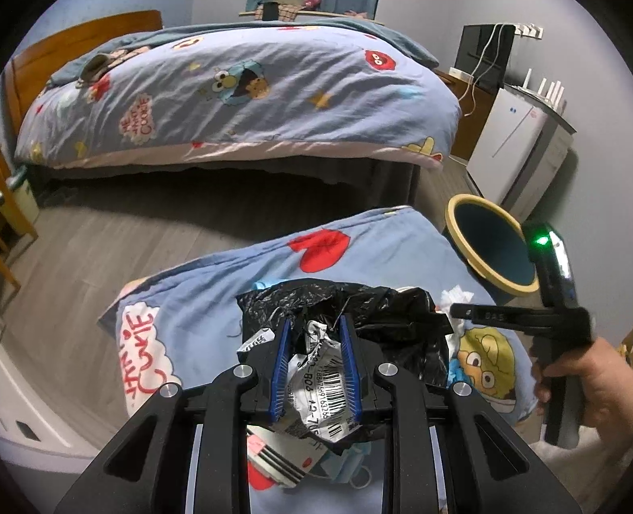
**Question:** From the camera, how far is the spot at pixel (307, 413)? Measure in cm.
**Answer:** About 10.1 cm.

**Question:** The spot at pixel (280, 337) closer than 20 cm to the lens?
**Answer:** yep

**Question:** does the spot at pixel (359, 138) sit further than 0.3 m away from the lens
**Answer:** yep

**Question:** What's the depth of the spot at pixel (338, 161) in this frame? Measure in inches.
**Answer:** I'd estimate 21.8 in.

